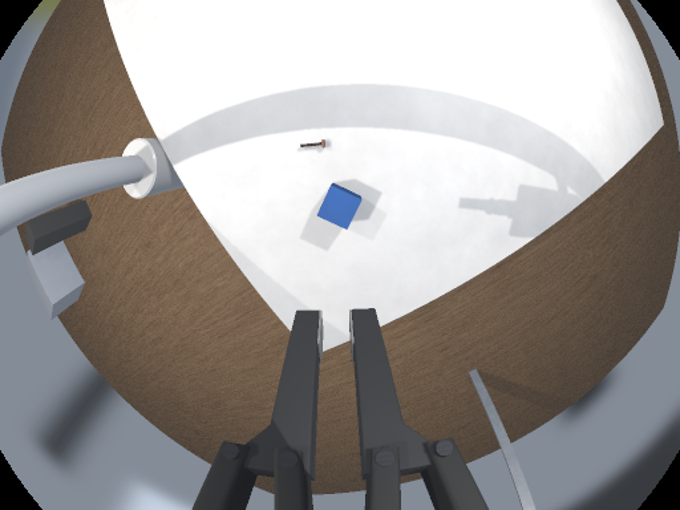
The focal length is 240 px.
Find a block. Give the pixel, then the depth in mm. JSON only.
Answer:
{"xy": [339, 206], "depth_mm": 249}

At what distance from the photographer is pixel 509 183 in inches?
10.32

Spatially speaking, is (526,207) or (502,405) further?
(502,405)

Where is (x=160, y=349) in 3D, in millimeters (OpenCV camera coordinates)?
(-1622, 856, 1662)

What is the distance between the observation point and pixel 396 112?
0.24m

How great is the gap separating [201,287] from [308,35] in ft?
5.01

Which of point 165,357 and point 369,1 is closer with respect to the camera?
point 369,1

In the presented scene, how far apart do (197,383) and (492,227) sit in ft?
8.12

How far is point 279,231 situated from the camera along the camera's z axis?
299mm

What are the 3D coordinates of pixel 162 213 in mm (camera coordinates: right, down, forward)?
(-1090, -257, 1208)

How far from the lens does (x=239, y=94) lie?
0.773 ft

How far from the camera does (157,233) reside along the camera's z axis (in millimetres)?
1257

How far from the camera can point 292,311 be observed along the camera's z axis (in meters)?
0.34

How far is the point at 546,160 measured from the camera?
24.3 cm

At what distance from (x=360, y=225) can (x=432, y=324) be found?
1.34 m

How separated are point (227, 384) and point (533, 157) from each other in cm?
230.5

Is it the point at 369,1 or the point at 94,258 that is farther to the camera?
the point at 94,258

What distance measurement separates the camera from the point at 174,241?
1.27 metres
